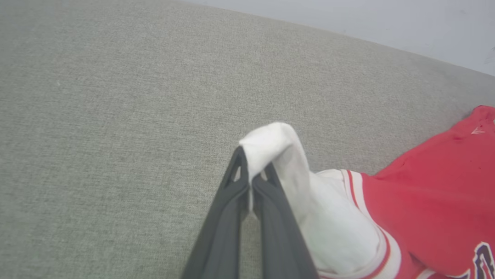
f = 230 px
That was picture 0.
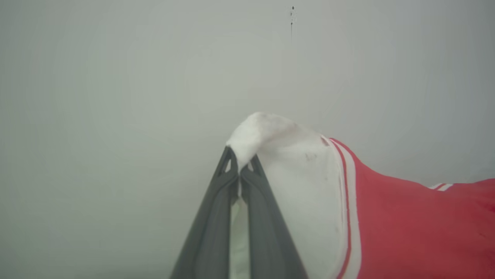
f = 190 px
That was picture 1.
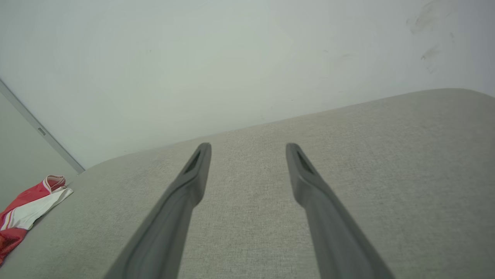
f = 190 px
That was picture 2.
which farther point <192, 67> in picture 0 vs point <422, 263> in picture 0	point <192, 67> in picture 0
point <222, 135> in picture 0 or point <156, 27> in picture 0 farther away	point <156, 27> in picture 0
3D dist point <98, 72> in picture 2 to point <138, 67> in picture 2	6.4 inches
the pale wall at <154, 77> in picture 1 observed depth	13.8 inches
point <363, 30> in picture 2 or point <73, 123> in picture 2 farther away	point <73, 123> in picture 2
